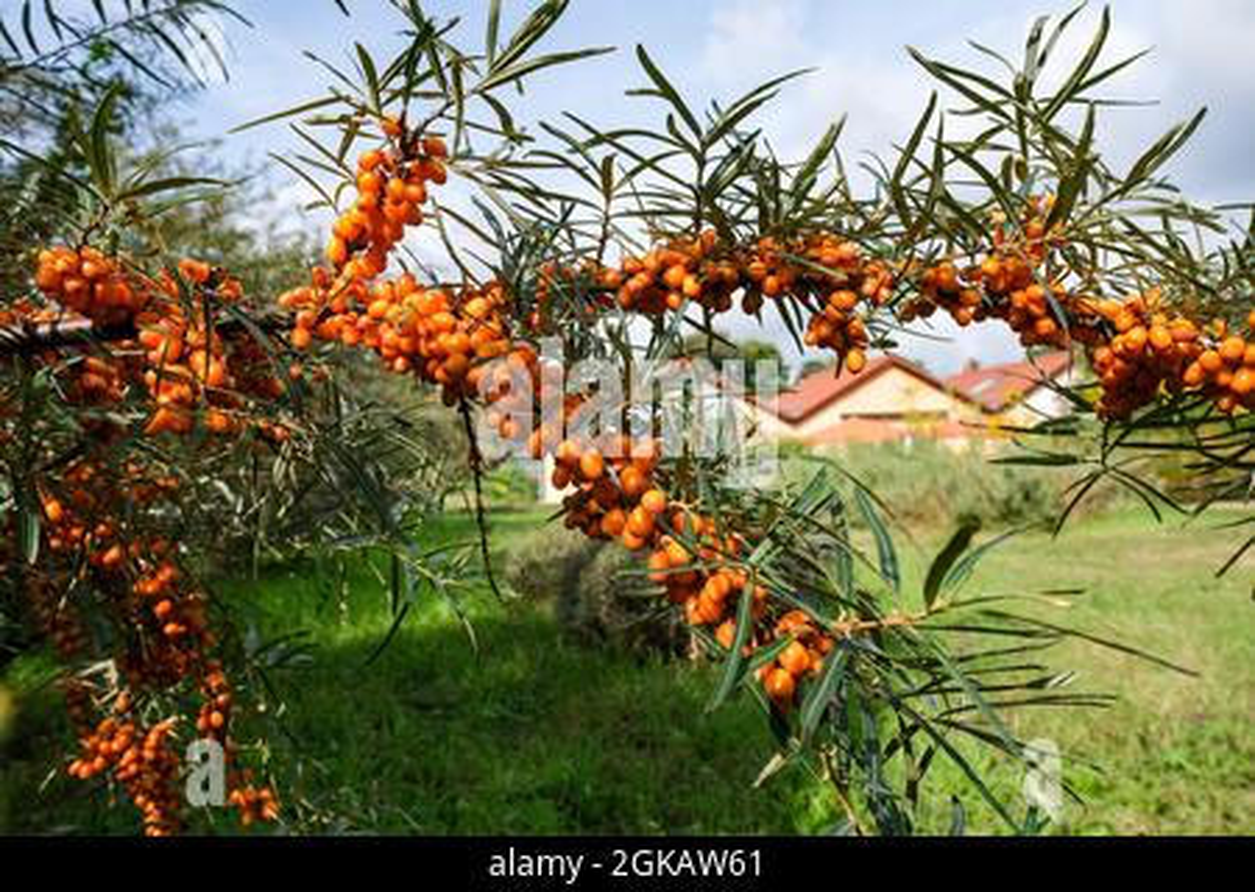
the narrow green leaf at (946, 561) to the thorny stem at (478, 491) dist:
12 inches
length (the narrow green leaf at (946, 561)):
2 inches
